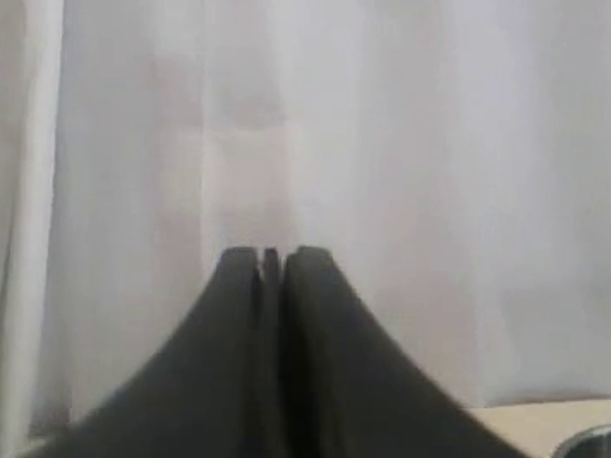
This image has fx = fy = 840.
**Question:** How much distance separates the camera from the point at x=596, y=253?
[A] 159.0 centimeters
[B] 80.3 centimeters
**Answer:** [B]

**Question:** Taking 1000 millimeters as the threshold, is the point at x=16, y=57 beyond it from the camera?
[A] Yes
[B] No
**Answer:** [B]

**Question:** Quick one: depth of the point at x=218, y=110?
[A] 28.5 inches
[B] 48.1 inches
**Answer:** [A]

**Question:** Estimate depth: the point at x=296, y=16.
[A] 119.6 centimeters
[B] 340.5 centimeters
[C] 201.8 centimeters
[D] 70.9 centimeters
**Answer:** [D]

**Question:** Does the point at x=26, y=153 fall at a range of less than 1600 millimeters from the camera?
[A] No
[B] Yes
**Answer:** [B]

